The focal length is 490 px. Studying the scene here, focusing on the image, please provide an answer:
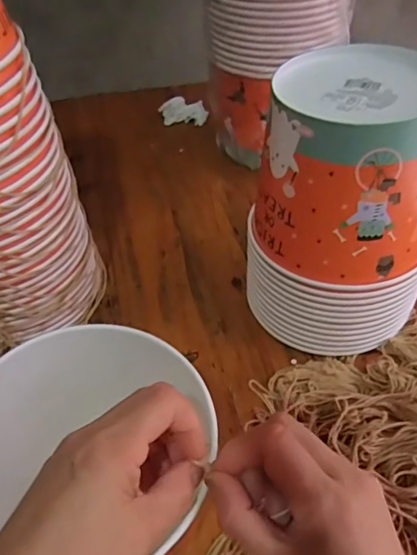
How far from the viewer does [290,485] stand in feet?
0.746

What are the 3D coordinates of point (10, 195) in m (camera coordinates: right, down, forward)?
(-0.155, -0.064, 0.384)

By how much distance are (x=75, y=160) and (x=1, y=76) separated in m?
0.366

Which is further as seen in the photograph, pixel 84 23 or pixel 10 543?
pixel 84 23

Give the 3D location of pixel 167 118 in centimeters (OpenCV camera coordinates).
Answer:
(-6.5, -24.6, 77.5)

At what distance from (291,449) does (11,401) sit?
188 millimetres

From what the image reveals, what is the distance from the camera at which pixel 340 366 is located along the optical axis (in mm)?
453

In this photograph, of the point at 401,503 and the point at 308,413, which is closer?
the point at 401,503

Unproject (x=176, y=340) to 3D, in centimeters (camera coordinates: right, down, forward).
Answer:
(-3.3, 6.4, 49.6)

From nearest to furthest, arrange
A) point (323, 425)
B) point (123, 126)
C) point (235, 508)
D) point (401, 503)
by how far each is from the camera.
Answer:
point (235, 508)
point (401, 503)
point (323, 425)
point (123, 126)

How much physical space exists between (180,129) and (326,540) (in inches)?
25.41

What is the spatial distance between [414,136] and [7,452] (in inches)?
13.41

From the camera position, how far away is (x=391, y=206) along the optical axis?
36.4 centimetres

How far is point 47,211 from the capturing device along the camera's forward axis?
425mm

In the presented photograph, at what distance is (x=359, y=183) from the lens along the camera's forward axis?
351 millimetres

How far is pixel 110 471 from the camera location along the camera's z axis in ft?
0.692

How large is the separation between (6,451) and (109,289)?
10.26 inches

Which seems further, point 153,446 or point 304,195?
point 304,195

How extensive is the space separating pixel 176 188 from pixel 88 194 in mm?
118

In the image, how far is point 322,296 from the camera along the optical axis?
1.409ft

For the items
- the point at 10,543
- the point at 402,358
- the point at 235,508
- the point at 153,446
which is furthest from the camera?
the point at 402,358

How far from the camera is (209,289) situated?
21.18 inches

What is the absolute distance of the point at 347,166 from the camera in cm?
34.8
